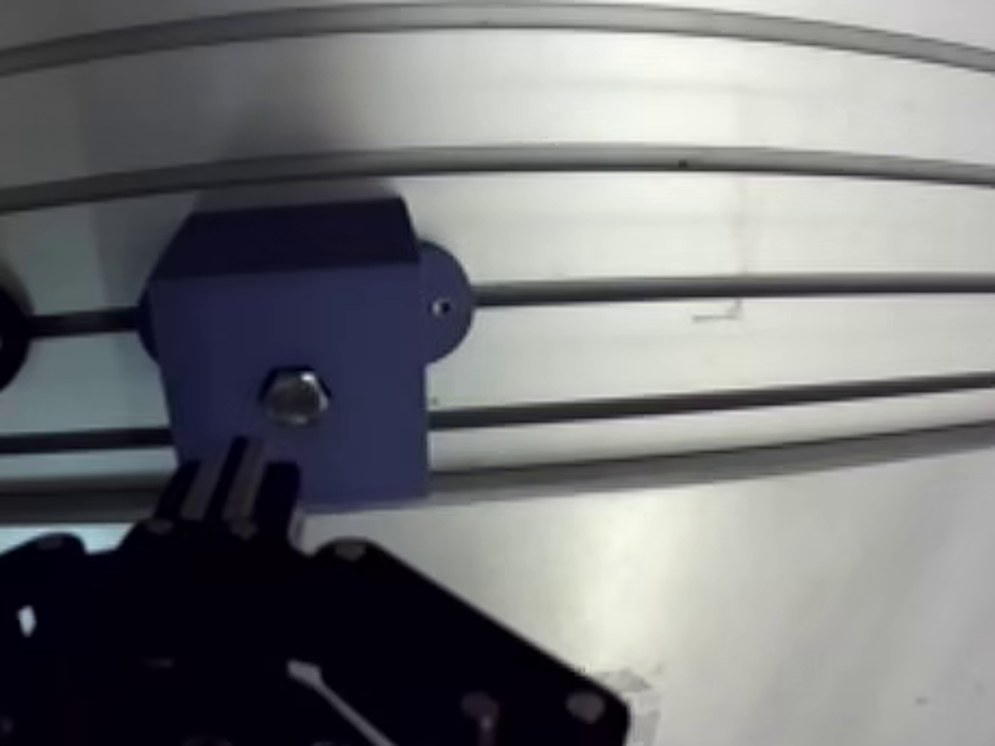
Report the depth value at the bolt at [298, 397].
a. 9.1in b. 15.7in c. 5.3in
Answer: a.
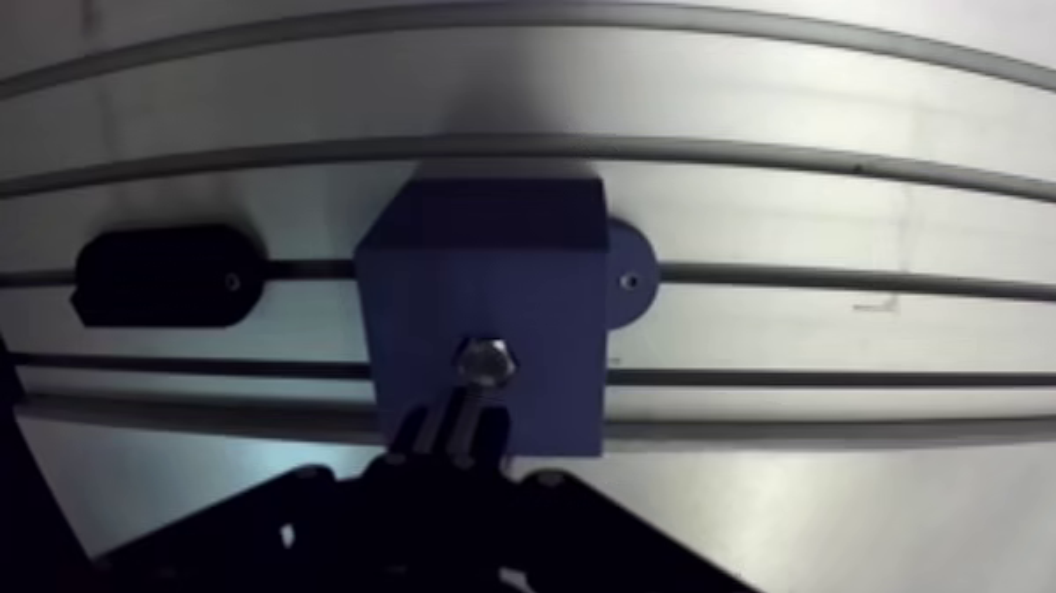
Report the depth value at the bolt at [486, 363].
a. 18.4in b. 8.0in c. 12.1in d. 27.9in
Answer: b.
